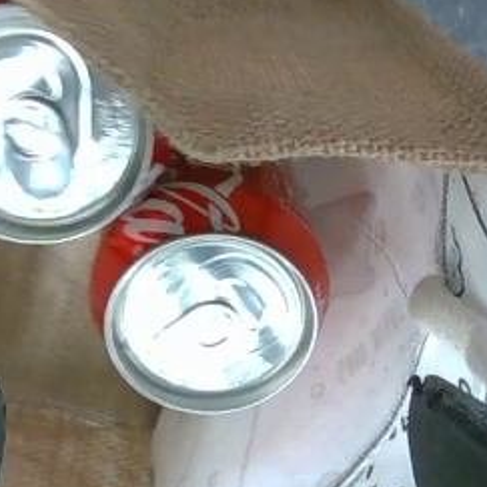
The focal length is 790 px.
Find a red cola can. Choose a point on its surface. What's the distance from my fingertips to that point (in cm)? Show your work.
Where the fingertips would meet: at (204, 403), depth ≈ 14.9 cm
Red cola can: at (211, 277), depth ≈ 19.2 cm
Forward = object depth - fingertip depth = 19.2 - 14.9 = 4.3 cm
Right of the fingertips ≈ 0.1 cm
Down from the fingertips ≈ -2.6 cm
Total distance = √(forward² + right² + down²) = √(4.3² + 0.1² + (-2.6)²) = 5.0 cm
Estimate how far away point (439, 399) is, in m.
0.13
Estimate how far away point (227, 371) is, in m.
0.21
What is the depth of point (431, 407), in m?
0.13
